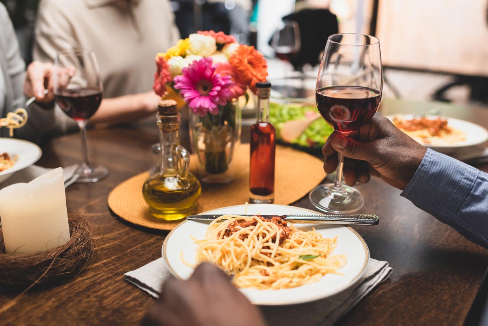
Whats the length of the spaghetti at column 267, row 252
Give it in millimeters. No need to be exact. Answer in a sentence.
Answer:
The physical length of the spaghetti at column 267, row 252 comes to roughly 190 mm.
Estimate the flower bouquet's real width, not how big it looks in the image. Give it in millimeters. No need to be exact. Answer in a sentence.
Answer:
The flower bouquet measures 174 mm across.
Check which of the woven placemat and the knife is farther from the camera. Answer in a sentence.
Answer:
Between the woven placemat and the knife, the greater distance from the camera belongs to the woven placemat.
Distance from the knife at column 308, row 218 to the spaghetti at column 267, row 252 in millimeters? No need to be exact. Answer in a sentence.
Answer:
The spaghetti at column 267, row 252 and the knife at column 308, row 218 are 107 mm apart.
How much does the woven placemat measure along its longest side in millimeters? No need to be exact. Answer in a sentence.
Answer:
The estimated length of the woven placemat is 362 mm.
